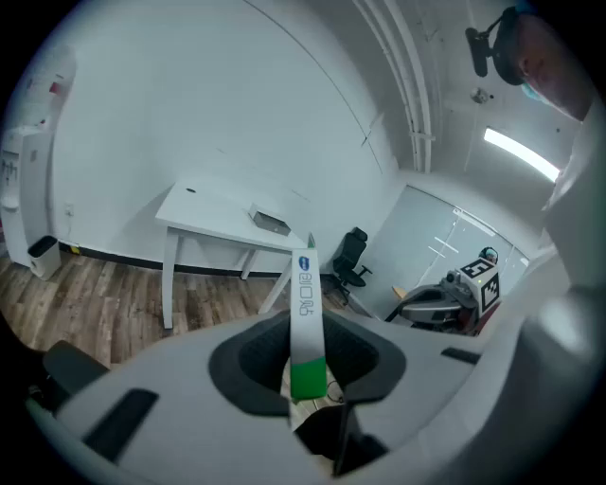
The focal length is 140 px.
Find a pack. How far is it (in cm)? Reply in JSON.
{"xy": [305, 313], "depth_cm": 10.0}
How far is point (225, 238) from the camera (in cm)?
51.8
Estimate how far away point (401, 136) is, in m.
1.811
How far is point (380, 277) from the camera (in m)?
2.339
